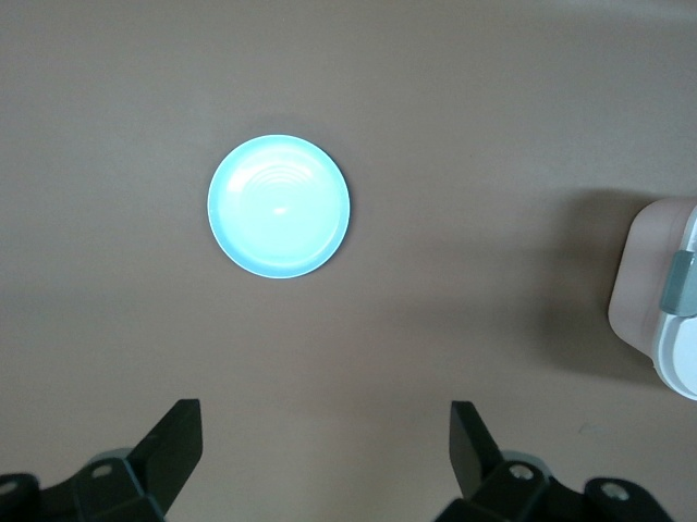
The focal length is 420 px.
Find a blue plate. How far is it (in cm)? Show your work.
Pixel: (279, 206)
Edges: (278, 135), (278, 277)
Apparent size = 277 − 135 = 142 px
Actual size ≈ 18.6 cm
Distance from the camera = focal length × actual size ÷ apparent size = 420 × 18.6 ÷ 142 = 55.0 cm
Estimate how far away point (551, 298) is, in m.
0.58
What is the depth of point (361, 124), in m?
0.55
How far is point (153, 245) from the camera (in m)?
0.58
